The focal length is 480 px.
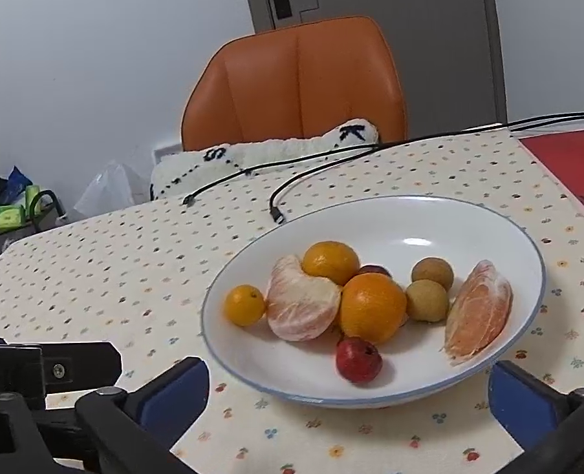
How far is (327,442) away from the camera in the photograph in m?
0.23

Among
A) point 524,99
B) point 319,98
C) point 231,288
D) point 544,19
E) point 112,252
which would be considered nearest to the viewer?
point 231,288

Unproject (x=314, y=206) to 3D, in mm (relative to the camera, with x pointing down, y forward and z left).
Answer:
(-30, 482, -22)

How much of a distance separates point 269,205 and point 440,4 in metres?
1.45

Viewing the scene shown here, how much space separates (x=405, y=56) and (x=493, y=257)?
5.087ft

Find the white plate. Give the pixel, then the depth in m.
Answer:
[514,236], 0.281 m

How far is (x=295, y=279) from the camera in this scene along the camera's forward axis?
300mm

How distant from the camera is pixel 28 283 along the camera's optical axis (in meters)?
0.50

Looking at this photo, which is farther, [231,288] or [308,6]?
[308,6]

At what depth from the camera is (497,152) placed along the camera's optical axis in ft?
1.63

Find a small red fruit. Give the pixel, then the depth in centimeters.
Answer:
(359, 359), 24.2 centimeters

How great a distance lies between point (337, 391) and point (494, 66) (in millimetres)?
1742

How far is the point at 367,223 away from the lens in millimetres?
363

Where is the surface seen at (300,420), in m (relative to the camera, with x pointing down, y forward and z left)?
(0.098, 0.246, -0.003)

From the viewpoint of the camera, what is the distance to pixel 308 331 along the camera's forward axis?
265 millimetres

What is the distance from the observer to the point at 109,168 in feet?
5.50

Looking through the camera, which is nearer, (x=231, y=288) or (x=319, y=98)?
(x=231, y=288)

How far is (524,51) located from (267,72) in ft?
3.22

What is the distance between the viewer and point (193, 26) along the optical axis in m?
1.63
